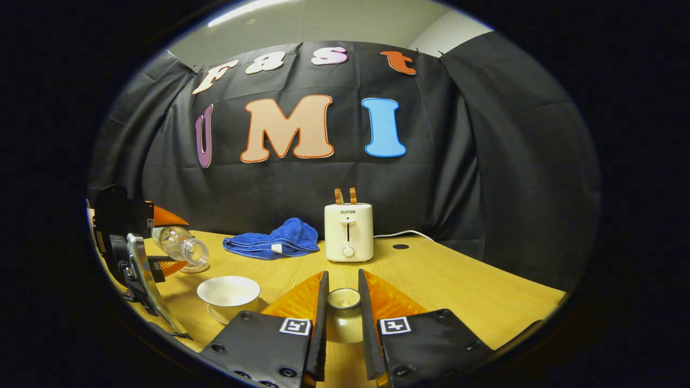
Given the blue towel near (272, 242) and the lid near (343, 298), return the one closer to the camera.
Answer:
the lid
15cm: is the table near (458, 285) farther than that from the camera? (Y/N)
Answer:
Y
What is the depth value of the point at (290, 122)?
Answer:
around 63.2cm
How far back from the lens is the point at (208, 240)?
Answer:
around 55.7cm
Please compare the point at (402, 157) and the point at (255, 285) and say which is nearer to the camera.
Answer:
the point at (255, 285)
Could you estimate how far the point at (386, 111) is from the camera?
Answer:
around 65.8cm
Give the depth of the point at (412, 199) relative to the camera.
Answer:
around 66.5cm
